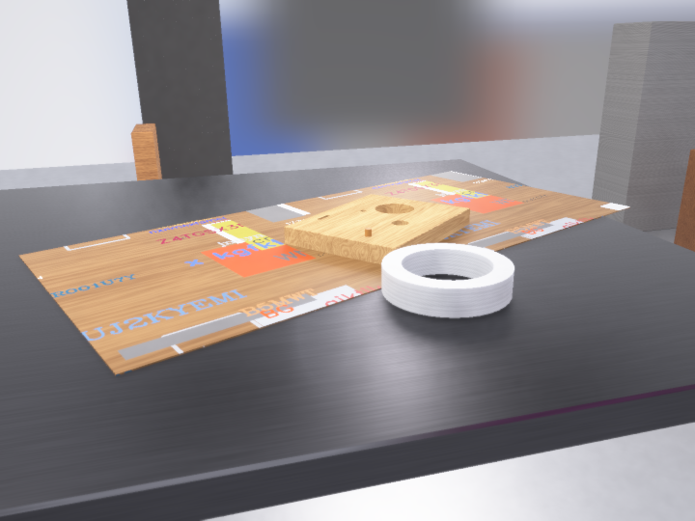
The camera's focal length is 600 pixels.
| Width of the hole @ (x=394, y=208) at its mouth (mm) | 45 |
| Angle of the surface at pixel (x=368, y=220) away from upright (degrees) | 90 |
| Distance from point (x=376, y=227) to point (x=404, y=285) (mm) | 164 |
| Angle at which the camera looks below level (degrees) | 20 |
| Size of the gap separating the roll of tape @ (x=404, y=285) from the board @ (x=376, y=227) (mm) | 14 |
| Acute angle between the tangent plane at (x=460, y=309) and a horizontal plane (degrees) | 90 |
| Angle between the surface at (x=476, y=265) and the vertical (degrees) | 0 |
